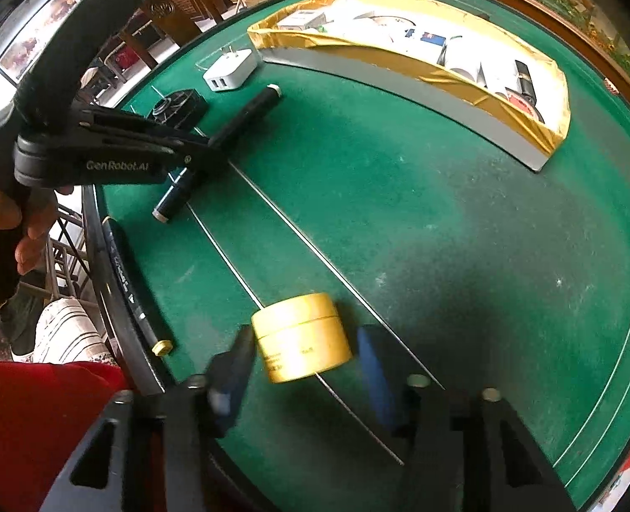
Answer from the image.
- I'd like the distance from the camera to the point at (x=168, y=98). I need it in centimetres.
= 18.8
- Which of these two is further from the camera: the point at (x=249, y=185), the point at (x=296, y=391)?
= point at (x=249, y=185)
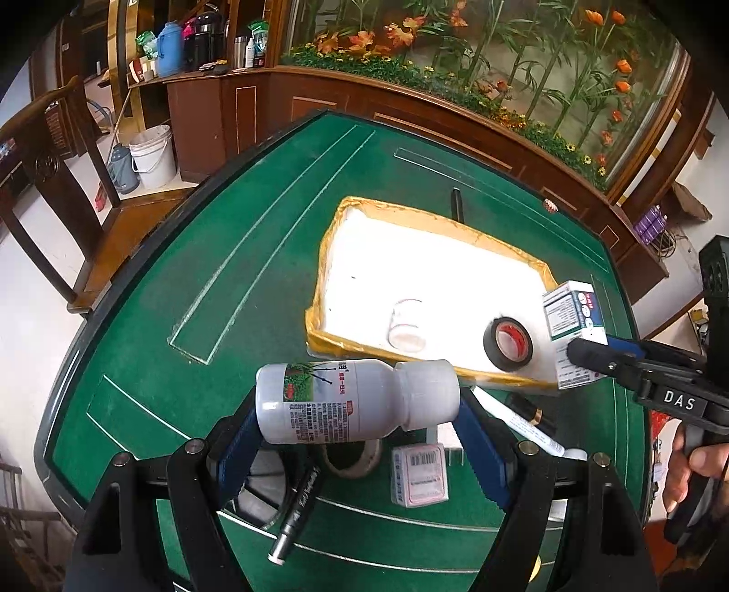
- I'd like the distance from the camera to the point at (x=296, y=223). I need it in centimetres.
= 31.7
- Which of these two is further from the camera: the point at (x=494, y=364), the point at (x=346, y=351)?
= point at (x=494, y=364)
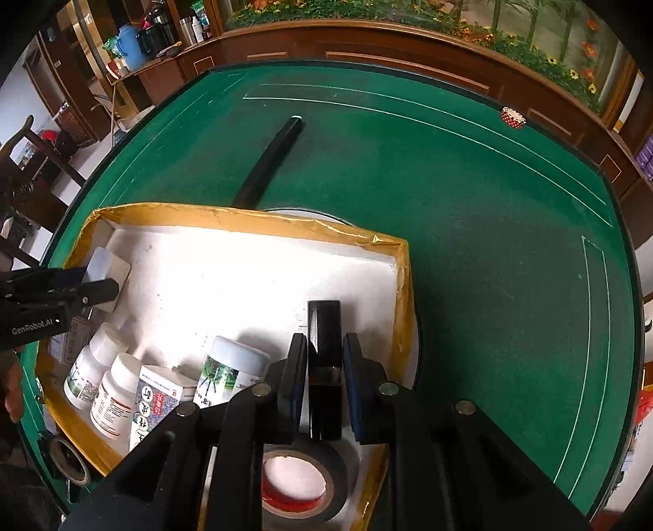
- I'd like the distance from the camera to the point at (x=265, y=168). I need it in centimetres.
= 19.3
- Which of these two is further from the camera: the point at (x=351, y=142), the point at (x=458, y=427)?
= point at (x=351, y=142)
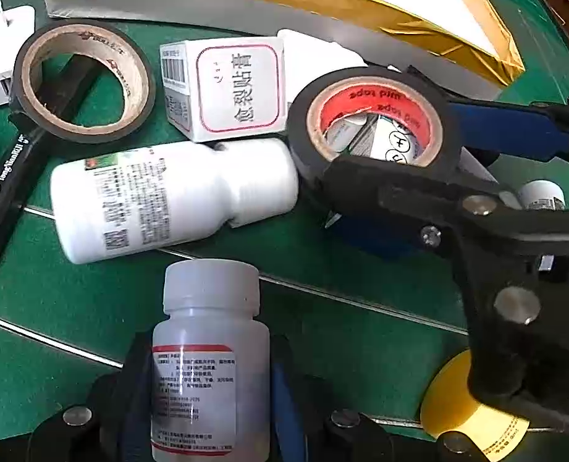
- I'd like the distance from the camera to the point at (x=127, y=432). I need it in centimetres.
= 6.8
